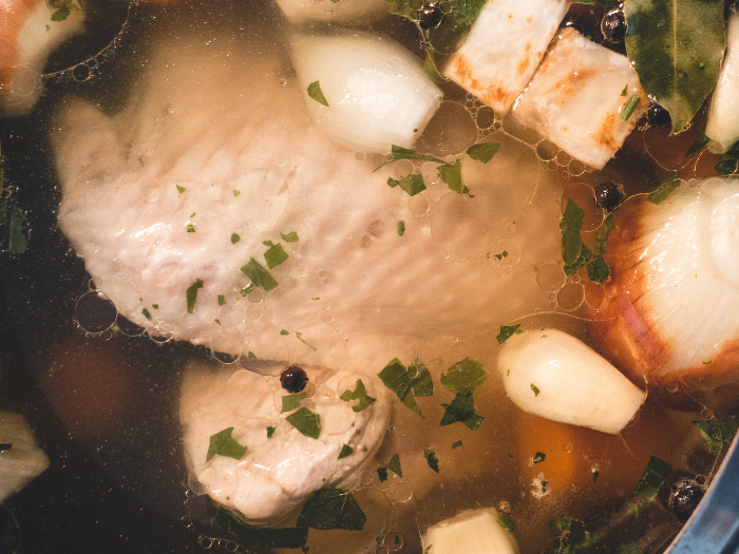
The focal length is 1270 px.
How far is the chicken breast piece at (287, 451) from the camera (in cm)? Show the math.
Edge pixels: (179, 418), (390, 418)
Real size: about 4.9 cm
Size in pixels = 390 - 179 = 211 px
Distance from the camera = focal length * real size / size in pixels = 1270 * 4.9 / 211 = 29.5 cm
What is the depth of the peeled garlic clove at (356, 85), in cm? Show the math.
Edge pixels: (302, 91), (441, 91)
Real size: about 3.2 cm
Size in pixels = 441 - 302 = 139 px
Distance from the camera = focal length * real size / size in pixels = 1270 * 3.2 / 139 = 29.2 cm
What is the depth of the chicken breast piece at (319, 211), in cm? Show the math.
Edge pixels: (51, 131), (559, 256)
Real size: about 12.3 cm
Size in pixels = sqrt((559 - 51)^2 + (256 - 131)^2) = 523 px
Distance from the camera = focal length * real size / size in pixels = 1270 * 12.3 / 523 = 29.9 cm
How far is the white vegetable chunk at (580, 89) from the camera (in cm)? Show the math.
Edge pixels: (538, 68), (634, 127)
Real size: about 2.6 cm
Size in pixels = sqrt((634 - 538)^2 + (127 - 68)^2) = 113 px
Distance from the camera = focal length * real size / size in pixels = 1270 * 2.6 / 113 = 29.2 cm
